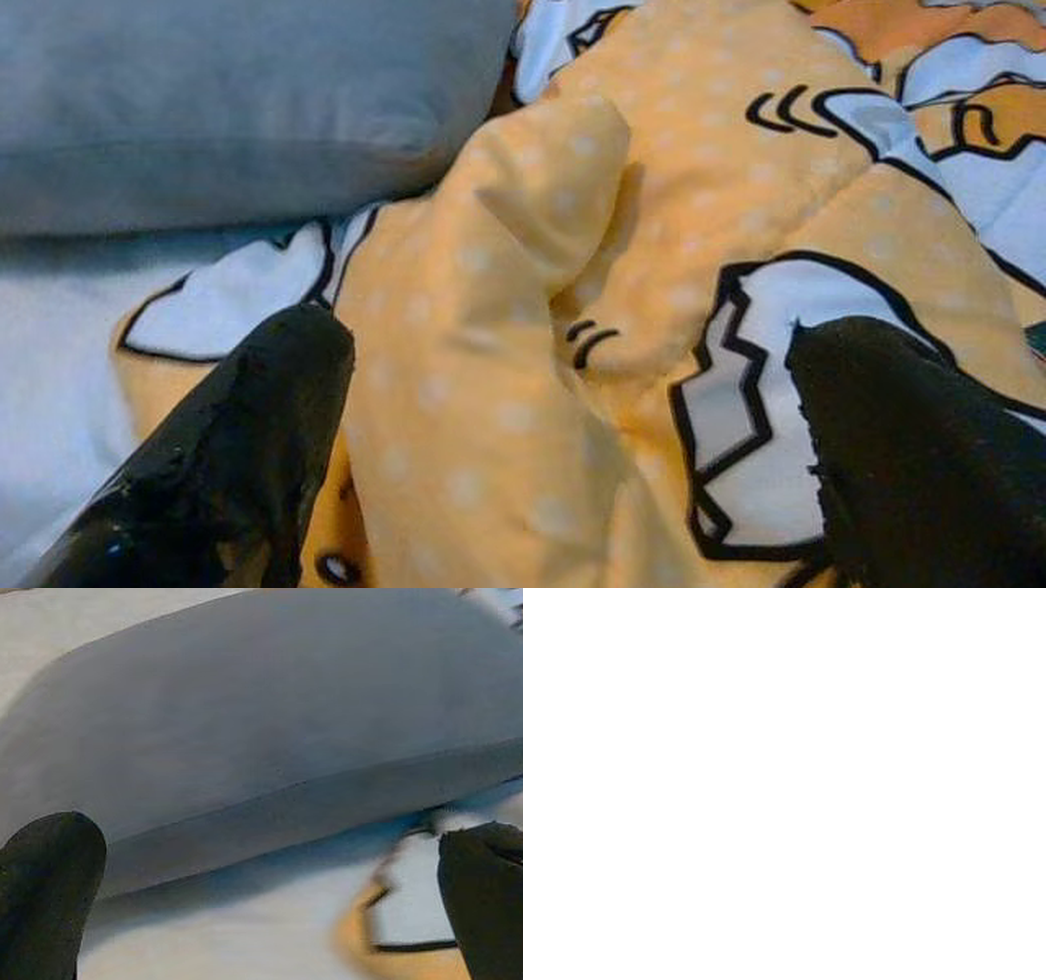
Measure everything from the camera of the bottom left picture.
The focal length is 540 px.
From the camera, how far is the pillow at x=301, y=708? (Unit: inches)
11.8 inches, roughly.
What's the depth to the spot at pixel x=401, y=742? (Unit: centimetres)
28.9 centimetres.
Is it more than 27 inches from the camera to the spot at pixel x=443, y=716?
No
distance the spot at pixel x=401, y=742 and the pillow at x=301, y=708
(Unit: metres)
I'd say 0.055 metres.
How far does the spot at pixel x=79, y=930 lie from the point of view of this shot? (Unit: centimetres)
About 9.1 centimetres.
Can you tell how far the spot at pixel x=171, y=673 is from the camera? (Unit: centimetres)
Estimated at 32.6 centimetres.
